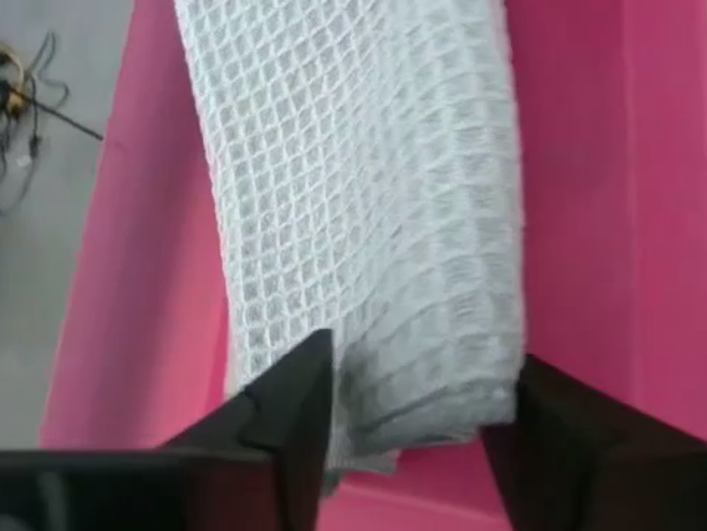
Input: The folded grey towel at pixel (370, 192), left or right of the fingertips, and how much in centimetres? Use a full sentence.
Output: For the fingers to line up with the folded grey towel at pixel (370, 192), the hand should shift 0.7 centimeters to the left.
Input: How far ahead of the fingertips is the folded grey towel at pixel (370, 192), measured along the gripper's pointing direction in centimetres? Use a full sentence.
Output: Moving straight along its axis, the tool tip reaches the level of the folded grey towel at pixel (370, 192) after 1.7 centimeters.
Input: How much do I need to move up or down, in my own frame, to center the gripper on the folded grey towel at pixel (370, 192) in centimetres? Use a full sentence.
Output: The TCP, moving up or down in the tool frame to center on the folded grey towel at pixel (370, 192), needs to go 3.4 centimeters up.
